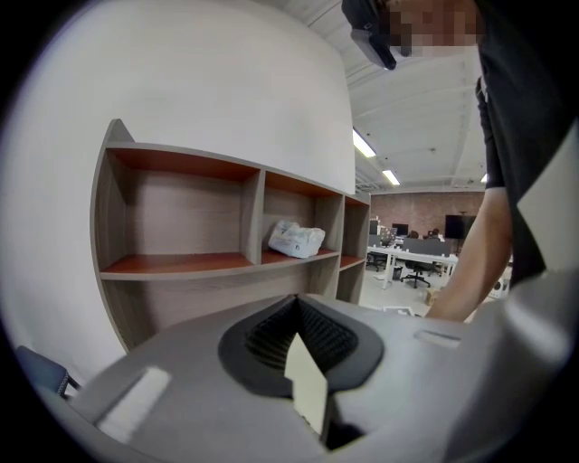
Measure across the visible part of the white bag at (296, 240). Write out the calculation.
Physical span ≈ 15.7 cm
Edge pixels: (270, 234), (320, 246)
Span in pixels = √((320 − 270)² + (246 − 234)²) = 51 px
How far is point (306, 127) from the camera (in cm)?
48.2
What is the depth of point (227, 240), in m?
0.352
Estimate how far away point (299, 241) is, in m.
0.355
